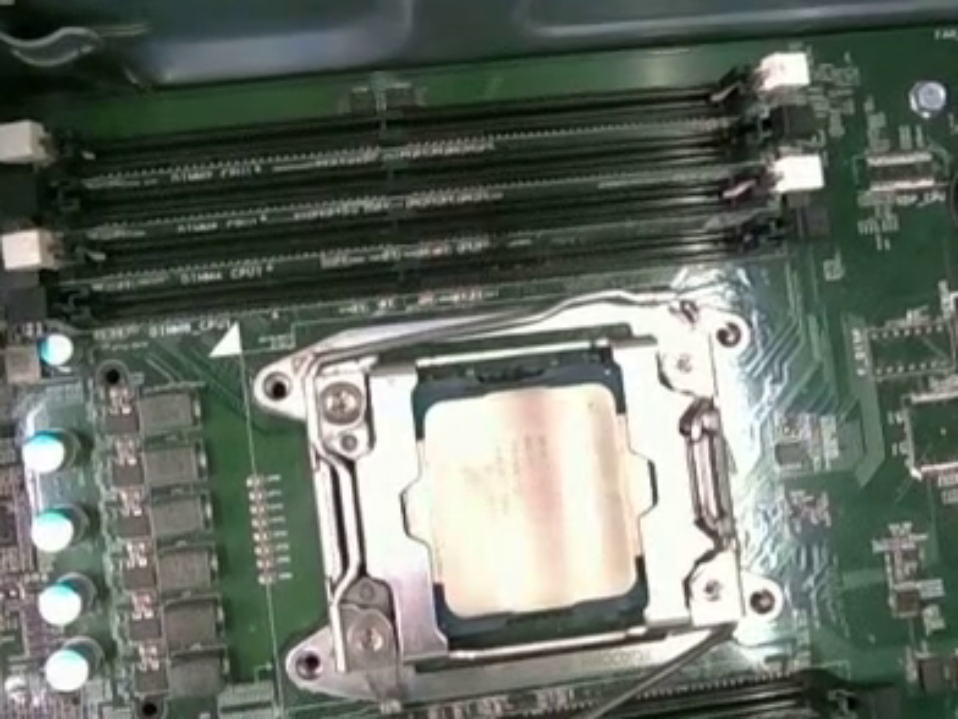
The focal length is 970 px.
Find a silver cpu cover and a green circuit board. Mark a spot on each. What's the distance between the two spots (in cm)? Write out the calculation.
Silver cpu cover: at (511, 500), depth ≈ 19.0 cm
Green circuit board: at (925, 370), depth ≈ 20.8 cm
Offset in the image plane ≈ 9.4 cm
Depth offset = 20.8 - 19.0 = 1.8 cm
Total distance = √(offset in the image plane² + depth offset²) = √(9.4² + 1.8²) = 9.6 cm
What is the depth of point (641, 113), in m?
0.201
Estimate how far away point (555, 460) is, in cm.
19.1
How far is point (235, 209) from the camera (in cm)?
19.4
